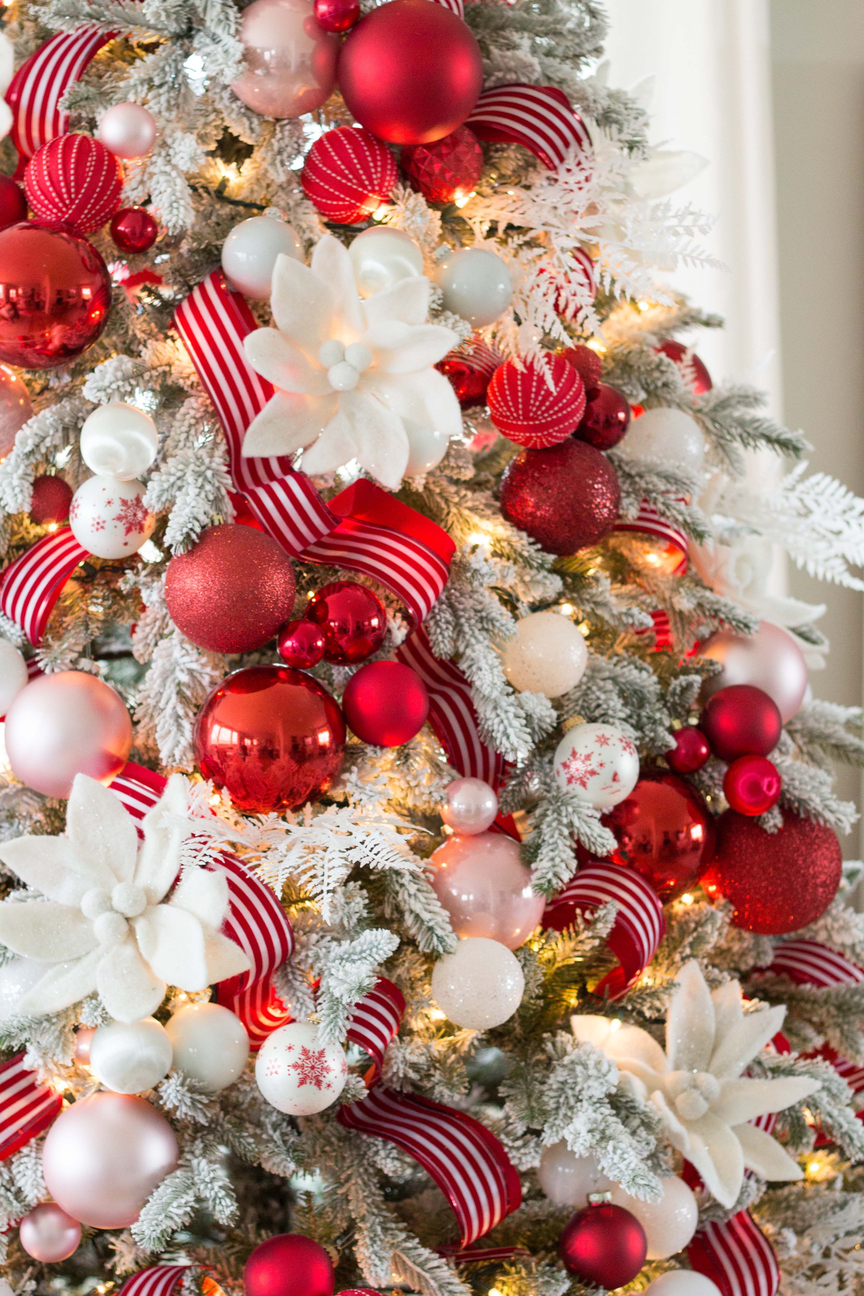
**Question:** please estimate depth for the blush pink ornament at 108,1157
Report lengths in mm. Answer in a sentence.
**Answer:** From the viewpoint of this photo, the blush pink ornament at 108,1157 is 977 mm away.

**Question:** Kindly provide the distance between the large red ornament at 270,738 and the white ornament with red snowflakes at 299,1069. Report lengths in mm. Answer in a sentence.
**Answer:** The straight-line distance between the large red ornament at 270,738 and the white ornament with red snowflakes at 299,1069 is 221 mm.

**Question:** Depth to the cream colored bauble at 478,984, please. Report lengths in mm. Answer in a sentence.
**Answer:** The image puts the cream colored bauble at 478,984 at a depth of 1032 mm.

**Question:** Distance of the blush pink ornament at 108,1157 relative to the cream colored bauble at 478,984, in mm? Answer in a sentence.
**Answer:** The distance separating the cream colored bauble at 478,984 and the blush pink ornament at 108,1157 is roughly 273 mm.

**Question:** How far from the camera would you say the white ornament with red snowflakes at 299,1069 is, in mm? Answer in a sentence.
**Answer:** The estimated depth of the white ornament with red snowflakes at 299,1069 from the camera is 981 mm.

